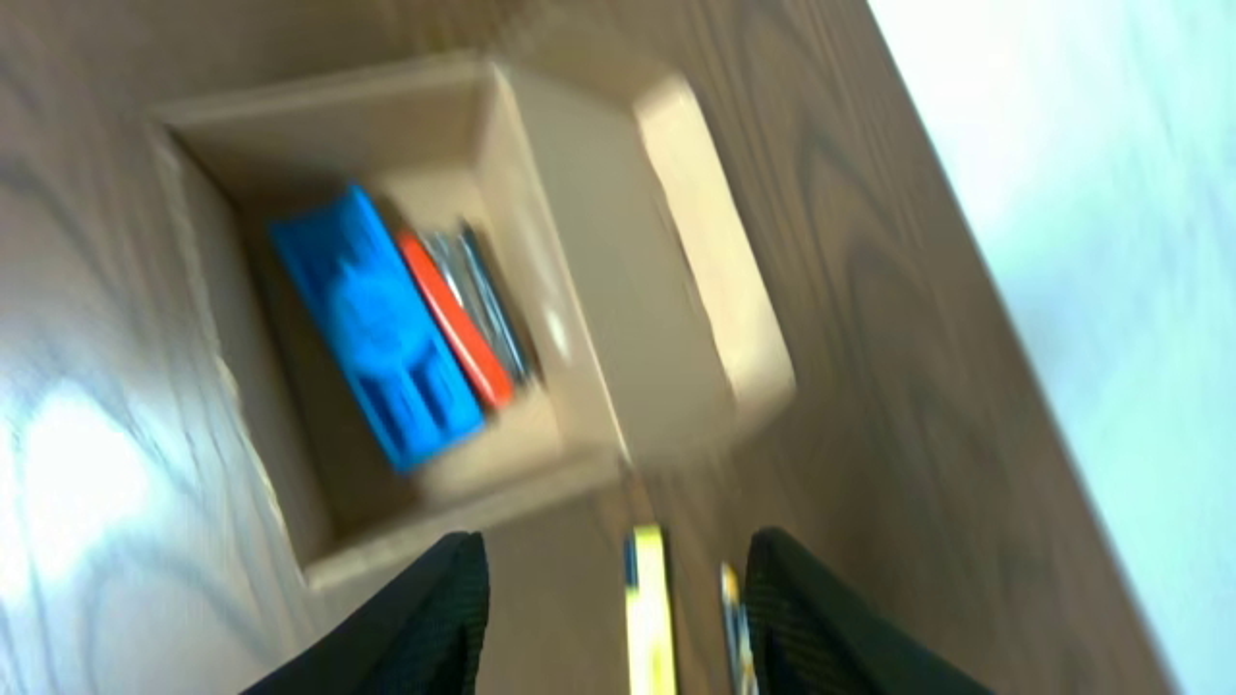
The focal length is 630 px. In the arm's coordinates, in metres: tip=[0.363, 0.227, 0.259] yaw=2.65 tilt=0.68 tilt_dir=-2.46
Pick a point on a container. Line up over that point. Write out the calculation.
Container: pixel (578, 251)
Spot straight below the gripper: (478, 499)
Gap right in the image ≈ 0.036 m
Gap up in the image ≈ 0.113 m
Image right, in the arm's axes = (cos(yaw), sin(yaw)) = (cos(2.65), sin(2.65)) = (-0.882, 0.472)
Image up, in the arm's axes = (-sin(yaw), cos(yaw)) = (-0.472, -0.882)
Move = gap right × image right + gap up × image up = 0.036 × (-0.882, 0.472) + 0.113 × (-0.472, -0.882) = (-0.085, -0.083) m
Goal = tip + move = (0.363, 0.227) + (-0.085, -0.083) = (0.278, 0.144) m
Distance to move = √((-0.085)² + (-0.083)²) = 0.119 m
Lined up before the move (within 0.02 m)? 0.119 ≥ 0.02, so no
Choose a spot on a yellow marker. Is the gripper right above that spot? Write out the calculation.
Yellow marker: pixel (647, 618)
Spot straight below the gripper: (478, 499)
Gap right in the image ≈ 0.099 m
Gap up in the image ≈ -0.067 m
Image right, in the arm's axes = (cos(yaw), sin(yaw)) = (cos(2.65), sin(2.65)) = (-0.882, 0.472)
Image up, in the arm's axes = (-sin(yaw), cos(yaw)) = (-0.472, -0.882)
Move = gap right × image right + gap up × image up = 0.099 × (-0.882, 0.472) + (-0.067) × (-0.472, -0.882) = (-0.056, 0.106) m
Goal = tip + move = (0.363, 0.227) + (-0.056, 0.106) = (0.307, 0.333) m
Distance to move = √((-0.056)² + 0.106²) = 0.120 m
Lined up (within 0.02 m)? 0.120 ≥ 0.02, so no
